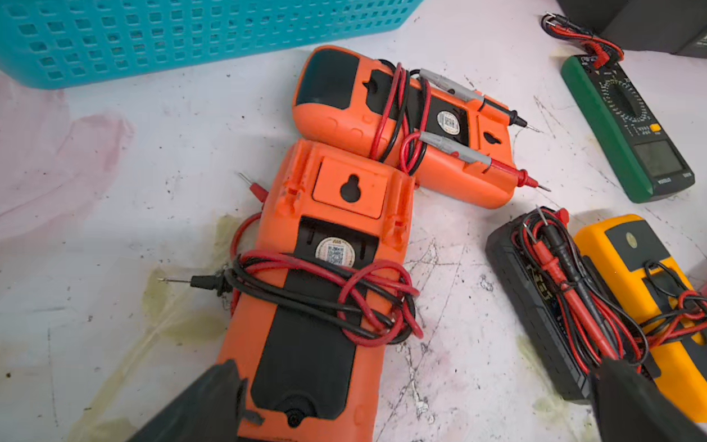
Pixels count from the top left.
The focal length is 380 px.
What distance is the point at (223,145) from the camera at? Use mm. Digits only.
267
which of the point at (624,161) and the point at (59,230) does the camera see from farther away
point at (624,161)
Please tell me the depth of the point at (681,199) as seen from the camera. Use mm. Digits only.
363
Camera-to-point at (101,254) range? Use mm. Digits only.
230
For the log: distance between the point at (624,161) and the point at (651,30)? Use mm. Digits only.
223
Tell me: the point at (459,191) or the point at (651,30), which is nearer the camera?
point at (459,191)
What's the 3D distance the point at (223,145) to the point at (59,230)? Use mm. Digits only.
92
